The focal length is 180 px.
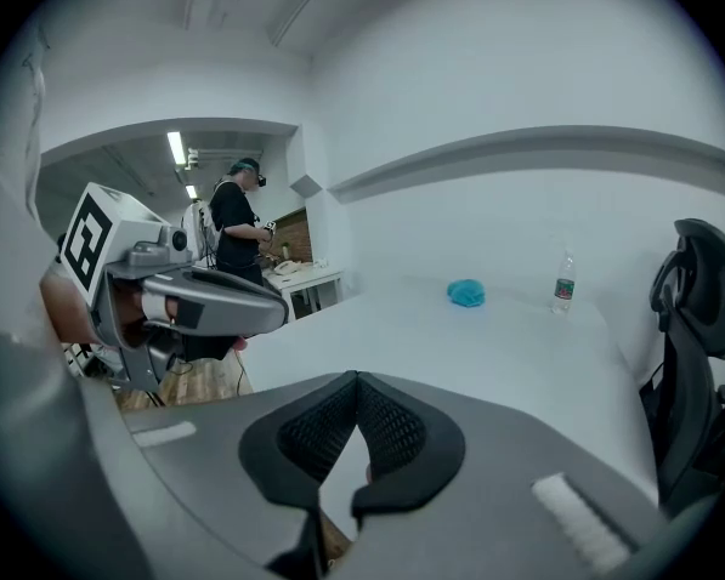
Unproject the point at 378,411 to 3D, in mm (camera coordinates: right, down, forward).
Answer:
(8, 65, 88)

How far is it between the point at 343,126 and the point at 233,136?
8.455 feet

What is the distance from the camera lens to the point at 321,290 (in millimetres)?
1979

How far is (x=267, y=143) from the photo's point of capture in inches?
90.43

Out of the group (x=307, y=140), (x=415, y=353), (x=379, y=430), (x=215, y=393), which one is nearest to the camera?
(x=379, y=430)

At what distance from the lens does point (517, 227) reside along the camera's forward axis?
2.327ft

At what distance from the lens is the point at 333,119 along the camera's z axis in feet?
3.859

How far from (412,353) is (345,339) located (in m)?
0.197

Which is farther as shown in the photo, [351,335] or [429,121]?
[429,121]

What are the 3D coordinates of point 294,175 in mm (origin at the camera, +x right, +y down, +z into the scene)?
(-627, -1058, 1470)

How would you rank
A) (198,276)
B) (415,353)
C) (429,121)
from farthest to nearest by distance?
(429,121) → (415,353) → (198,276)

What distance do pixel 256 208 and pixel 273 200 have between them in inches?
39.13

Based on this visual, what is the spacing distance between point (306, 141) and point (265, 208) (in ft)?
6.726

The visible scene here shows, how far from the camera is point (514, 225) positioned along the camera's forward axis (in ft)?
2.359

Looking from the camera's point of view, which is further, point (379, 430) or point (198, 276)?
point (198, 276)

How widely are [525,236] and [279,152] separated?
292.4 cm

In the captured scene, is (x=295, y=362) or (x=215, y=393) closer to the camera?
(x=295, y=362)

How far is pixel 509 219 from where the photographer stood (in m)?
0.727

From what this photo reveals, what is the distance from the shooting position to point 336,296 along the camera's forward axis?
5.815ft

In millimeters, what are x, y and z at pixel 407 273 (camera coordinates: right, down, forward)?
(317, -115, 1273)

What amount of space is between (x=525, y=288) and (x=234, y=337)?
1110 mm

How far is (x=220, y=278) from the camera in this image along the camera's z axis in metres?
0.139

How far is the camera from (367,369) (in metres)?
0.402
